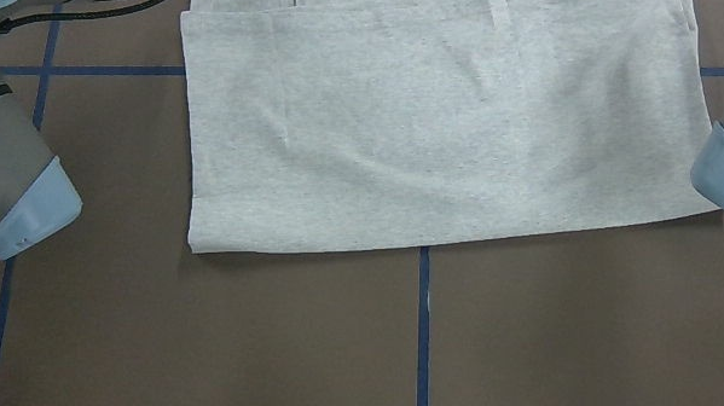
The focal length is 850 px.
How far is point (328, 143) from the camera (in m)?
0.854
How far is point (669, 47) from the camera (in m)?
0.888
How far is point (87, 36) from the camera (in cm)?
90.4
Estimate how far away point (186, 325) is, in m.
0.800
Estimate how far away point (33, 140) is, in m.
0.615
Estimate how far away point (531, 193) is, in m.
0.842
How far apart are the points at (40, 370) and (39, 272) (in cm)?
9.5
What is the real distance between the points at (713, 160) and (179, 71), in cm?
57.1
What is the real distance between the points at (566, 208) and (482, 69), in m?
0.174
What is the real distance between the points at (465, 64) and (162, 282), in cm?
37.5
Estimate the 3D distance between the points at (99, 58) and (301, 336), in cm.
37.5
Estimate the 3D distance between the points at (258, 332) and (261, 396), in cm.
5.9
